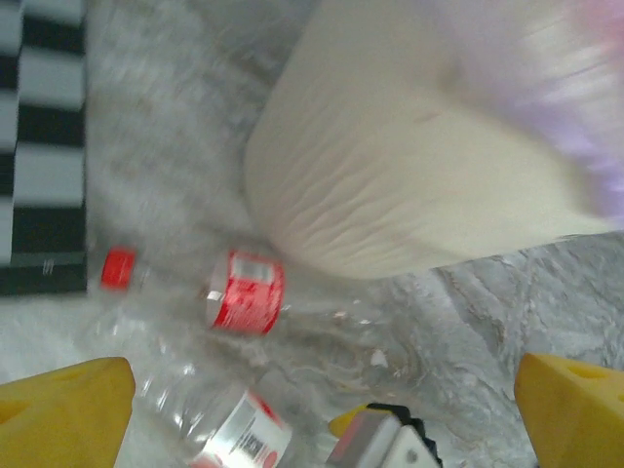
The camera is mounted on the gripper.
Given the location of the low bottle at [245, 438], the move that brings the checkerboard at [44, 145] there in camera terms is 14.6 cm right, 20.1 cm down and 1.4 cm back.
Which way the low bottle at [245, 438] moves to reach the bin at [390, 185], left or right in the image: right.
In image terms, the vertical direction the bin at [390, 185] must move to reach the low bottle at [245, 438] is down.
